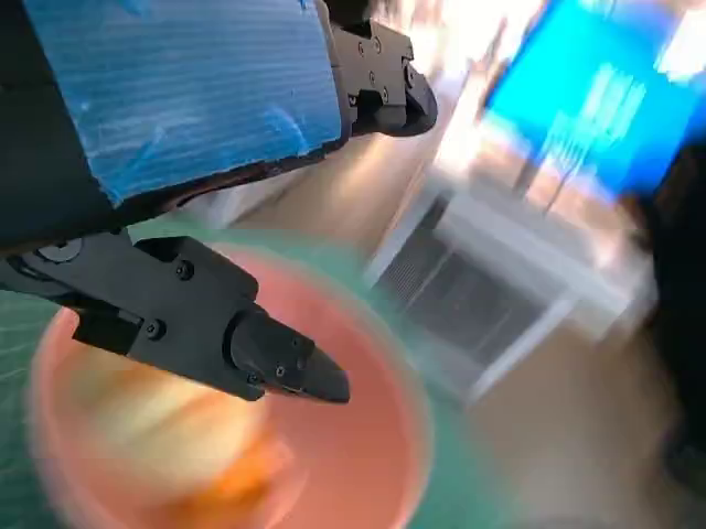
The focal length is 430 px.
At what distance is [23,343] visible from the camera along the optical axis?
0.279 meters

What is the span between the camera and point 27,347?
27.9cm

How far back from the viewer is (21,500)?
218 mm

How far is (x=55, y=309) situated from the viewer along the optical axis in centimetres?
31.0
